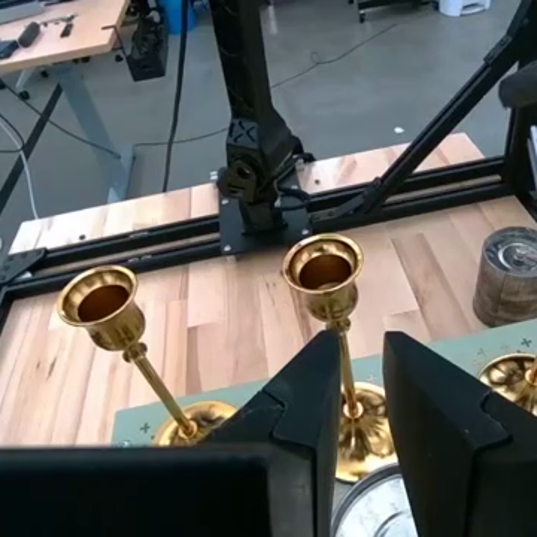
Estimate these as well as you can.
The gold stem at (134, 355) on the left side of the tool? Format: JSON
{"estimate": true}
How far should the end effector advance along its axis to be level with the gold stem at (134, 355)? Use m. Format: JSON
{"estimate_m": 0.092}
